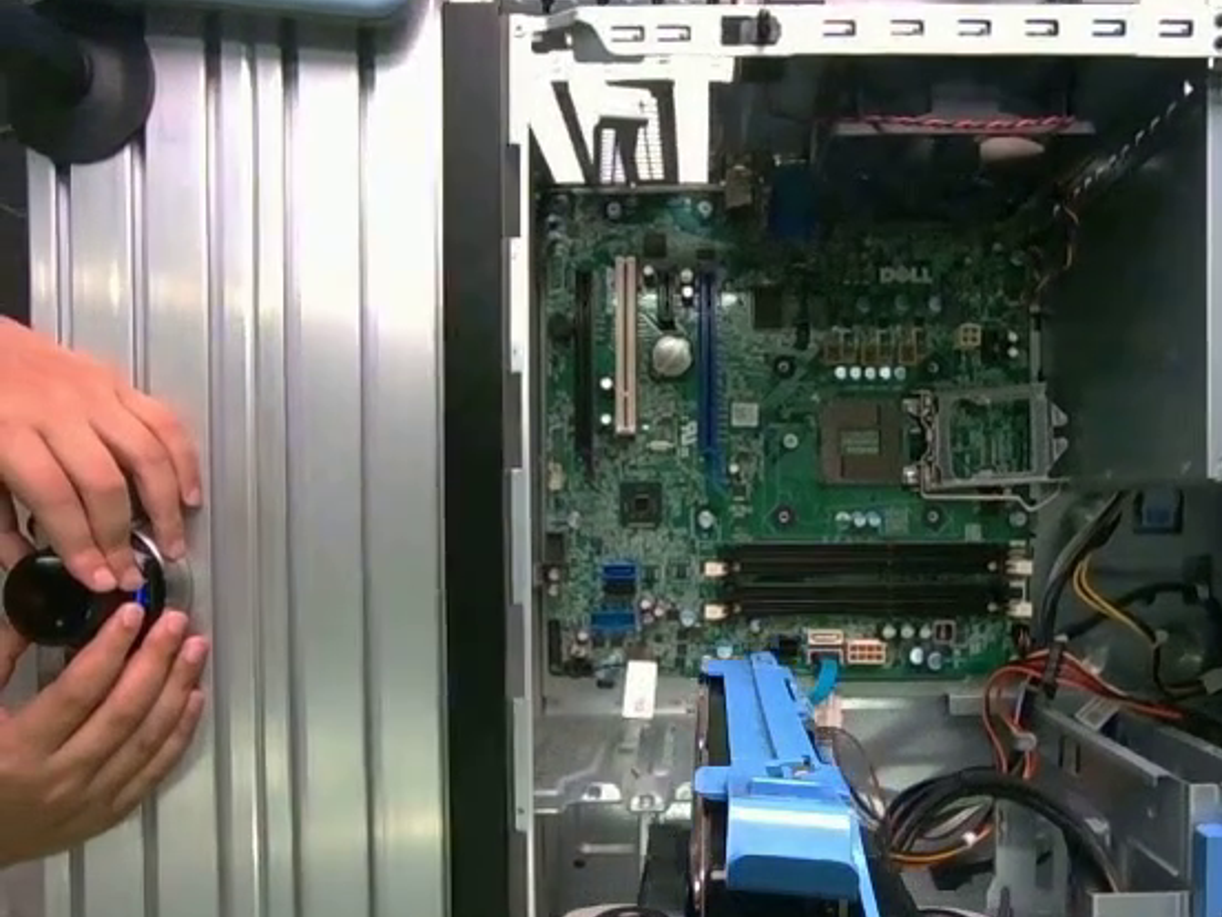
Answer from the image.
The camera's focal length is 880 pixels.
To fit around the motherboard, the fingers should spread 0.247 m.
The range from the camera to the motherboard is 0.440 m.
